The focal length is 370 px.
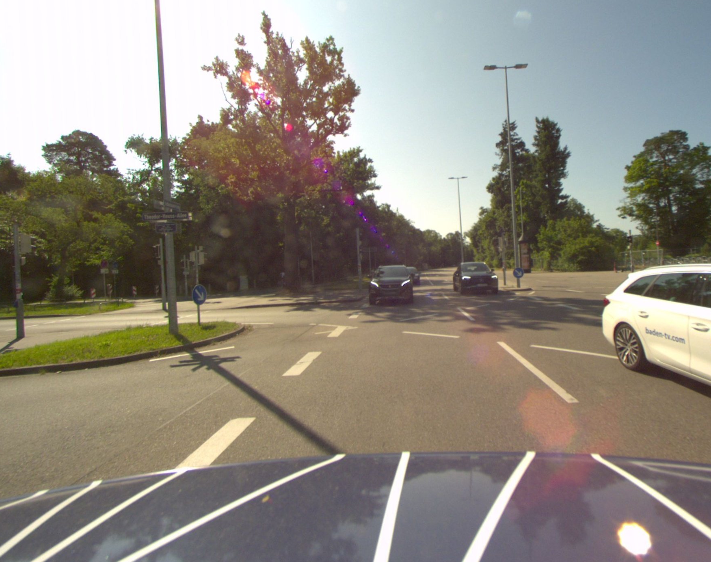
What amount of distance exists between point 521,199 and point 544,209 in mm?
6555

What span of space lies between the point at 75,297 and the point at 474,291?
34.6 m

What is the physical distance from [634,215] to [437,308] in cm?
6789

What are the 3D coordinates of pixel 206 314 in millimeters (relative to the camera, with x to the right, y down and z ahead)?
(-6380, 1461, 17440)

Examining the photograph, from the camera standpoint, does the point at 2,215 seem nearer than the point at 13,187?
Yes

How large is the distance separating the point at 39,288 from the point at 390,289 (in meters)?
45.3

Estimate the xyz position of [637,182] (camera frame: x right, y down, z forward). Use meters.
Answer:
(51.10, -17.73, 59.70)

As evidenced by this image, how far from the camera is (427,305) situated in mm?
14883

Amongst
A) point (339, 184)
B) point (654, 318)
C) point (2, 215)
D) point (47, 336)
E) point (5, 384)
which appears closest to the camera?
point (654, 318)

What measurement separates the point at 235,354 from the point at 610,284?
7188 millimetres

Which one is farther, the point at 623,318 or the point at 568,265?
the point at 568,265

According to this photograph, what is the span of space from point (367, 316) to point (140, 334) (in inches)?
254

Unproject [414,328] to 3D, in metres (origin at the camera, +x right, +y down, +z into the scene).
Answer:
(1.65, 1.28, 9.88)

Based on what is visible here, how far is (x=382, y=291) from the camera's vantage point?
48.0 feet

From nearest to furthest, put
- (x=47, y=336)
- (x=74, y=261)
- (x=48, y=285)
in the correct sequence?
(x=47, y=336), (x=74, y=261), (x=48, y=285)

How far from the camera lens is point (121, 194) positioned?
50.1 metres

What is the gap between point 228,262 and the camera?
38.3 metres

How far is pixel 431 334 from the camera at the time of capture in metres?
8.70

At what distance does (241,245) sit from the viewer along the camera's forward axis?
37.1 m

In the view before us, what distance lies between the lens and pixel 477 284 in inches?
699

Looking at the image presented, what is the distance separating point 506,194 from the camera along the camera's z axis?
7358cm

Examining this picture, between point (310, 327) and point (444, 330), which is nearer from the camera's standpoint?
point (444, 330)

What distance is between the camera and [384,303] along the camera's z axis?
1639 centimetres
